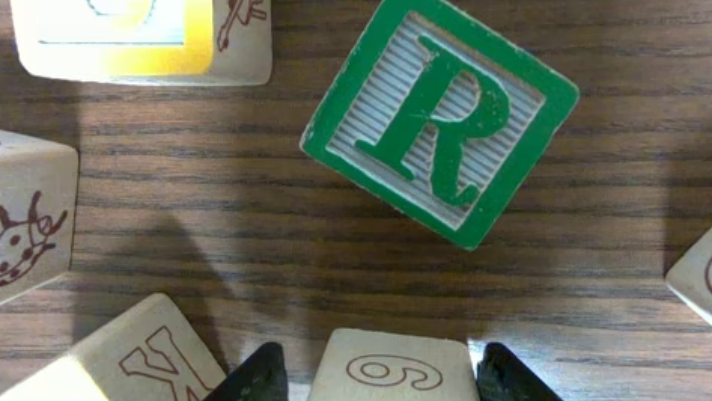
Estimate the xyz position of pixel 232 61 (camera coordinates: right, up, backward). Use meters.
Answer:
(-0.019, 0.022, -0.077)

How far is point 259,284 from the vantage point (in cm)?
10.8

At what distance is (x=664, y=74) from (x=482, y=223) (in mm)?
54

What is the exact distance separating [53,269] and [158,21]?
2.61 inches

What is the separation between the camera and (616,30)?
9.0 cm

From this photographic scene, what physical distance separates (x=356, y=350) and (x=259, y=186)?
0.129 ft

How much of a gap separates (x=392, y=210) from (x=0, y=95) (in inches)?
3.45

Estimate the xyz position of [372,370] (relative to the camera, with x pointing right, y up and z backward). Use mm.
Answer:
(3, -32, -92)

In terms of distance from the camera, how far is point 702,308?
0.274 feet

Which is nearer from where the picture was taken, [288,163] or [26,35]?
[26,35]

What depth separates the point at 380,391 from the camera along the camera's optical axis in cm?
8.5

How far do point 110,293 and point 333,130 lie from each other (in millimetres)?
75

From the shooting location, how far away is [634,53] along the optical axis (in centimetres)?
9.0

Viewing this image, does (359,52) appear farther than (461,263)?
No

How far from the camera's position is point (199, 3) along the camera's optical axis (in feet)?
0.224

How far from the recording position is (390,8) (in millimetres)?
66

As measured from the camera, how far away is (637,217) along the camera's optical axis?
96 mm

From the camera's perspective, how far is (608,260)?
0.321 ft

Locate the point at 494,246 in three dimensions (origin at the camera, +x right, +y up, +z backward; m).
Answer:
(0.029, -0.010, -0.100)

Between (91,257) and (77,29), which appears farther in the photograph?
(91,257)

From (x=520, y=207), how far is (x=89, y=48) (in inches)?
3.15
